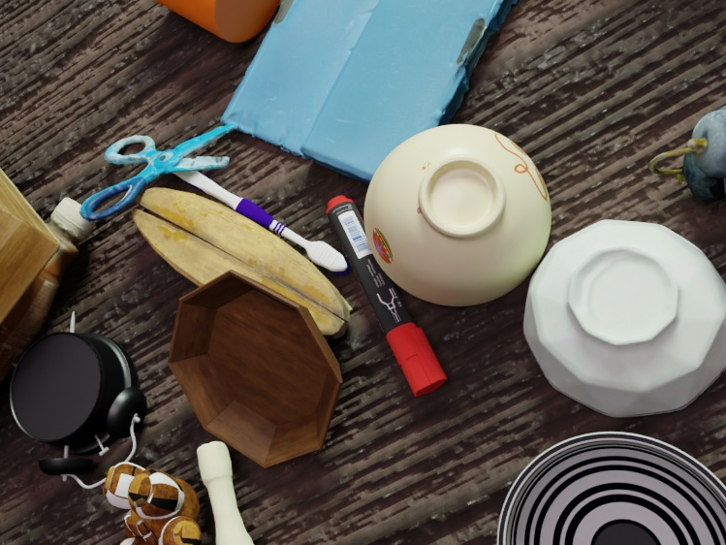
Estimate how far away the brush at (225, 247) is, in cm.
62.6
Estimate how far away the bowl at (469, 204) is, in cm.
54.0
